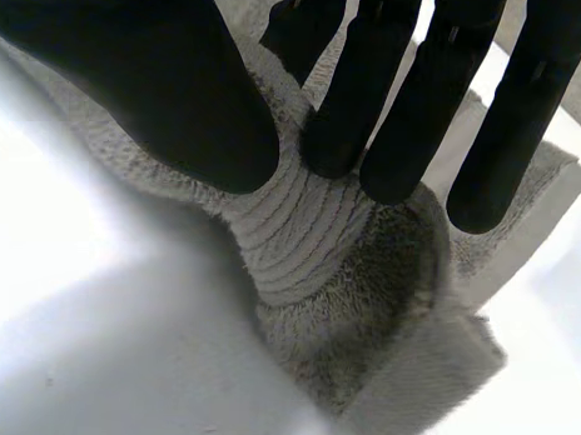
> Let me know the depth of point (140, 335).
16 cm
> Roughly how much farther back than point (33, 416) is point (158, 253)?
5 cm
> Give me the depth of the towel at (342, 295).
16 cm
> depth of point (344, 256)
16 cm
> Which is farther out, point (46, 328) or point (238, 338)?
Point (238, 338)
